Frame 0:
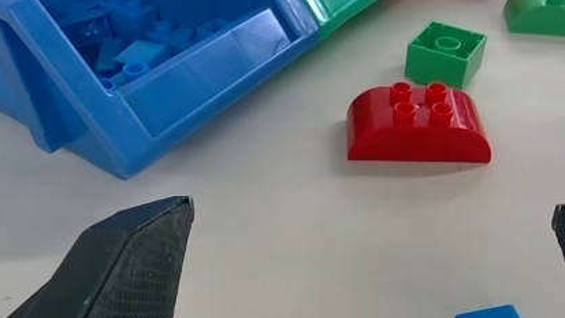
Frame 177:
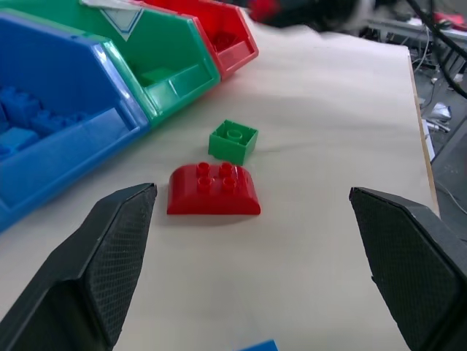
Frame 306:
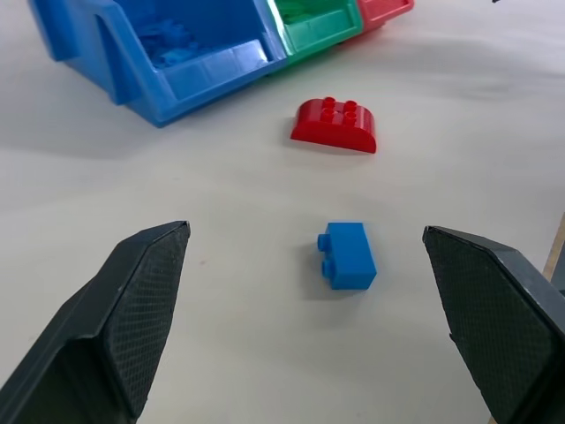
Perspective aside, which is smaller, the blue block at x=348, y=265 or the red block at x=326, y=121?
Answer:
the blue block
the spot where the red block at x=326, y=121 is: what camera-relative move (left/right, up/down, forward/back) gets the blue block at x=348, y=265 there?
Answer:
left: 0 mm, up: 89 mm and forward: 77 mm
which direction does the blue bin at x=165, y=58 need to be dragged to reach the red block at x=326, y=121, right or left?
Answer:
right
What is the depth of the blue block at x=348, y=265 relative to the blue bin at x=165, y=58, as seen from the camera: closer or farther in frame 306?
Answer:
closer
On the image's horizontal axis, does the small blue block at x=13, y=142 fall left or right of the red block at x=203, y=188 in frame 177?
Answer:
left
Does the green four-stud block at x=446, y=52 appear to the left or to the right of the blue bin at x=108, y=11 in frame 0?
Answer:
right
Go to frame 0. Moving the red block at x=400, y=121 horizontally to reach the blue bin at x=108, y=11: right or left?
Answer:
left
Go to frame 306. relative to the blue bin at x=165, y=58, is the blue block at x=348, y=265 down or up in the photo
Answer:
down
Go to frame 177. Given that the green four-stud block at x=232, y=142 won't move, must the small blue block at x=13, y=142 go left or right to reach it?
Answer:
right
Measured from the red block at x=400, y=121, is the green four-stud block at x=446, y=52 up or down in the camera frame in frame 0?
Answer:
up
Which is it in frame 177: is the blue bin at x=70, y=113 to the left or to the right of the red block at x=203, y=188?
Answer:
left
